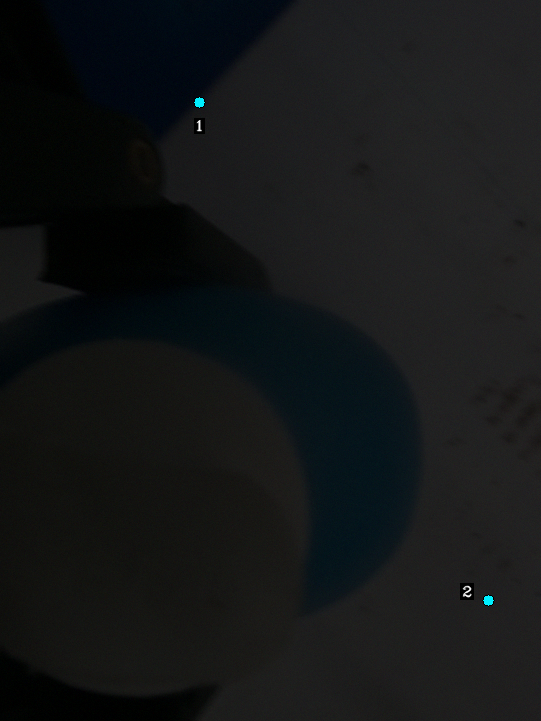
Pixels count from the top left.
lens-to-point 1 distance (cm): 23.4
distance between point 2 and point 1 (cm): 26.8
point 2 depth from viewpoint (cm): 22.1
